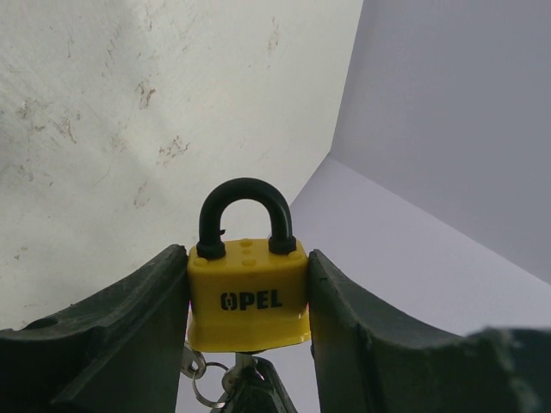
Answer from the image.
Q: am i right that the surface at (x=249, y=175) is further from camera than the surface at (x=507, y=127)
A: no
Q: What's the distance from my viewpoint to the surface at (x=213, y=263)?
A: 5.2 inches
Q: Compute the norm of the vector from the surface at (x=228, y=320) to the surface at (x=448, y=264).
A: 32.5 inches
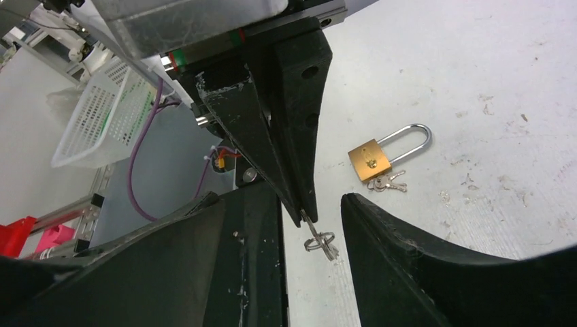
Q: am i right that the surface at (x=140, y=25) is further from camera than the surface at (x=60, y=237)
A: no
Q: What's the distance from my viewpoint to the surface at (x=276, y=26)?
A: 4.5 inches
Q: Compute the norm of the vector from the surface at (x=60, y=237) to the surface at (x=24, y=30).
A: 98.2 inches
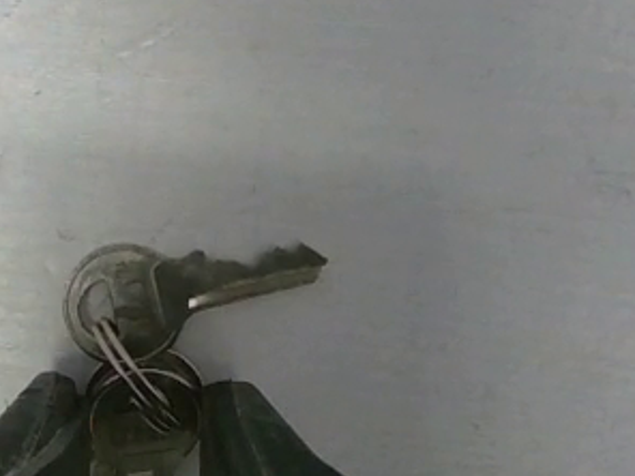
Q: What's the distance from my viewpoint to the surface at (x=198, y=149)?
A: 5.4 inches
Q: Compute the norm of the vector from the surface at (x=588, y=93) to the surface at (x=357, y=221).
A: 1.5 inches
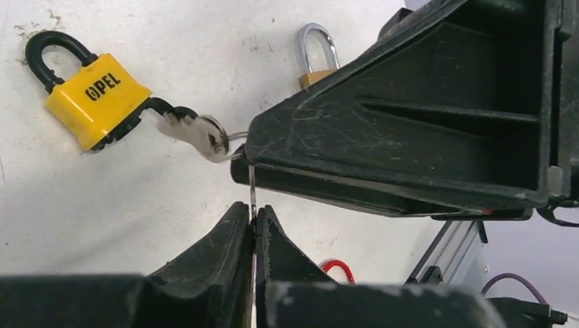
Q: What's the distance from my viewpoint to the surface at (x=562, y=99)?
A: 4.6 inches
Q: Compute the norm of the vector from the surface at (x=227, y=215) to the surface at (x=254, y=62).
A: 8.9 inches
